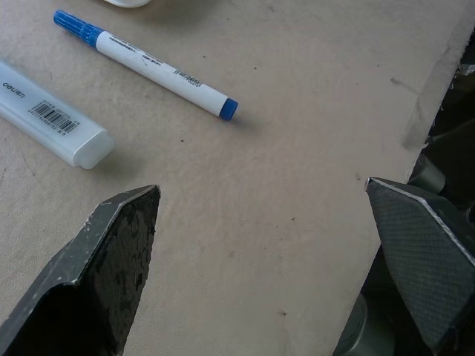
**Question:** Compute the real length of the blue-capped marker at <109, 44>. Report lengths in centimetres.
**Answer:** The object referred to as the blue-capped marker at <109, 44> is roughly 13.2 centimetres long.

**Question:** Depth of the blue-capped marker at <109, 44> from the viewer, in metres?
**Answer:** The estimated depth of the blue-capped marker at <109, 44> from the camera is 0.179 metres.

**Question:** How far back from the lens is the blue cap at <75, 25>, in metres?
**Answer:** From the viewpoint of this photo, the blue cap at <75, 25> is 0.182 metres away.

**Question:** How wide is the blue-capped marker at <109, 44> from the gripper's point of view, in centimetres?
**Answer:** Width-wise, the blue-capped marker at <109, 44> comes in at 1.3 centimetres.

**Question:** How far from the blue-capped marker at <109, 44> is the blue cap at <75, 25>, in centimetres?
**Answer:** The 3D distance between the blue cap at <75, 25> and the blue-capped marker at <109, 44> comes to 2.7 centimetres.

